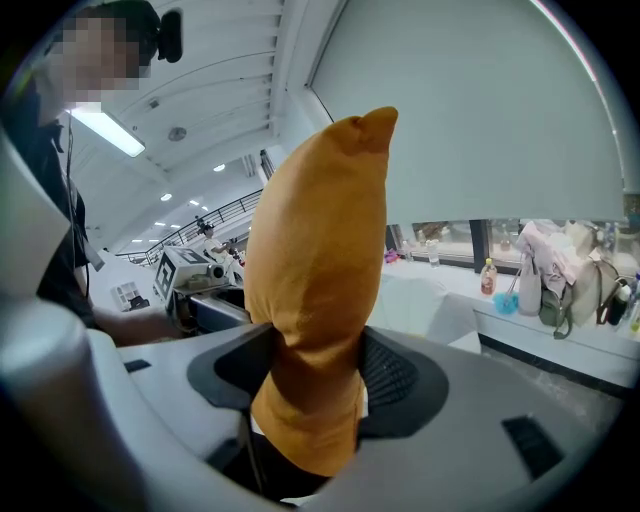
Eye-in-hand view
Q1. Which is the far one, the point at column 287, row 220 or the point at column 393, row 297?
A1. The point at column 393, row 297 is further away.

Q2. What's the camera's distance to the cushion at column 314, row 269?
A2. The depth is 0.075 m.

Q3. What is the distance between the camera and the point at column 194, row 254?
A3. That's 0.218 m.

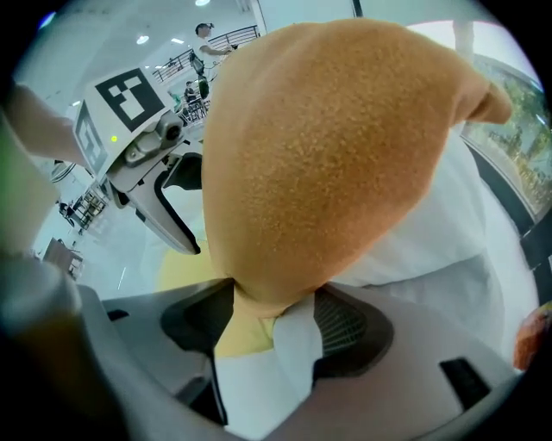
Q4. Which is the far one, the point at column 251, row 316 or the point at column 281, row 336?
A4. The point at column 251, row 316 is further away.

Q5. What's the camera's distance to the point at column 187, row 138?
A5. The depth is 0.137 m.

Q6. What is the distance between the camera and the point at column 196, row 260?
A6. That's 0.323 m.

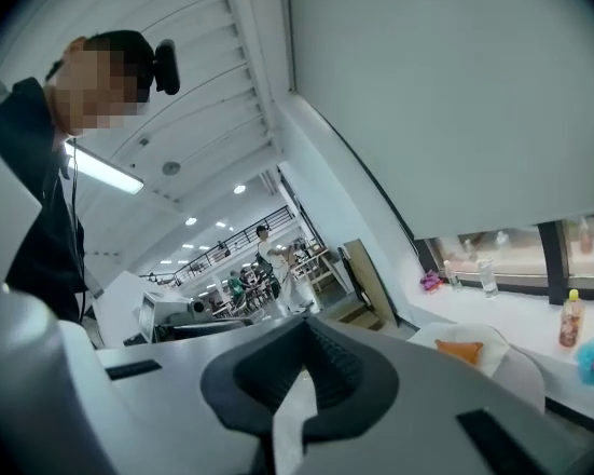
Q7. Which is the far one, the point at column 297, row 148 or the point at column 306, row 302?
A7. The point at column 306, row 302 is further away.

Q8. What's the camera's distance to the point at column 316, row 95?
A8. The depth is 1.142 m.

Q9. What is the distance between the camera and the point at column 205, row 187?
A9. That's 2.498 m.

